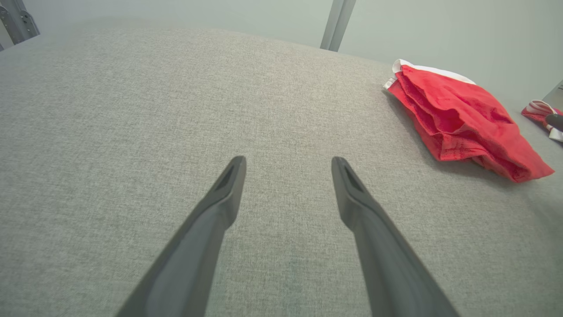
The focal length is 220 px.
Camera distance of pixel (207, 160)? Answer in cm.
The camera is 16.9 cm from pixel (207, 160).

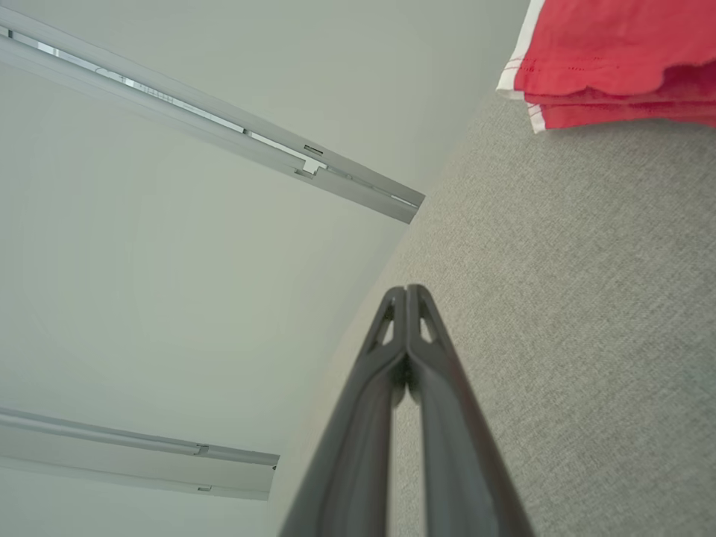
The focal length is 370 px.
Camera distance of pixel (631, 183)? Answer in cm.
The camera is 15.9 cm from pixel (631, 183).

